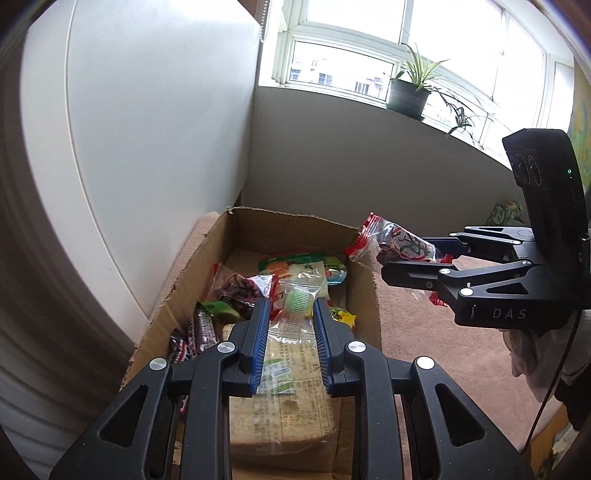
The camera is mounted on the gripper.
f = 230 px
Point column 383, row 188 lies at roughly 0.75 m from the camera.
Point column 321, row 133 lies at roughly 0.65 m from the camera.
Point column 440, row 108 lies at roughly 1.12 m from the camera.
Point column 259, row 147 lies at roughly 0.68 m from the camera.
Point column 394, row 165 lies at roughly 0.69 m from the camera.
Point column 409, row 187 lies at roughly 0.74 m from the camera.
